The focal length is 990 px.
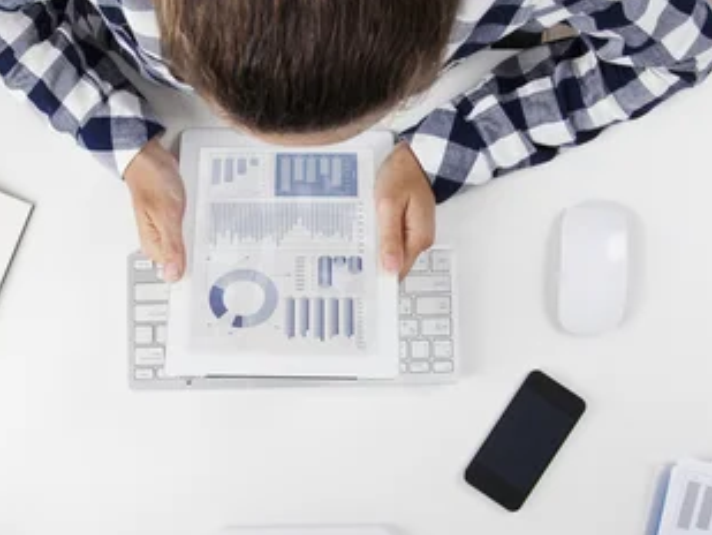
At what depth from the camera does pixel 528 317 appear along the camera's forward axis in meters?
0.87

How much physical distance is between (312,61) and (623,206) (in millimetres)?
413

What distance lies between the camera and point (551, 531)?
863 mm

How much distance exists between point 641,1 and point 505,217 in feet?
0.65

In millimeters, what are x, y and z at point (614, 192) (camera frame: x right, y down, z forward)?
(220, -63, 889)

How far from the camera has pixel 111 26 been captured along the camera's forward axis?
2.66 feet

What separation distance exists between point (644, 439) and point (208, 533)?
0.38m

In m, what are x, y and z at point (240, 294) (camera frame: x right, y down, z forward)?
(-0.09, 0.02, 0.80)

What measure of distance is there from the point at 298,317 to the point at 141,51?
249mm

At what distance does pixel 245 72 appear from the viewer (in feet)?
1.88

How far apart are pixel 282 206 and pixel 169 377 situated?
0.17 meters

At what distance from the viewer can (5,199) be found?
2.72 ft

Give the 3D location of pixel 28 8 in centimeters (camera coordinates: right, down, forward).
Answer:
(-27, -22, 82)

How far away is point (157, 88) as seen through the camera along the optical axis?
0.88m

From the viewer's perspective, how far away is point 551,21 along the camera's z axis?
0.86m

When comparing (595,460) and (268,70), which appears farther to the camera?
(595,460)

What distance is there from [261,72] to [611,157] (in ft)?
1.38

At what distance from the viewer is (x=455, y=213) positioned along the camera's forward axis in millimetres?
879

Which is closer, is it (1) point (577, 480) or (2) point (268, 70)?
(2) point (268, 70)

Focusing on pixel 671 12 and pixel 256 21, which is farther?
pixel 671 12

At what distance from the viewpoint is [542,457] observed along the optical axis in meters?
0.86
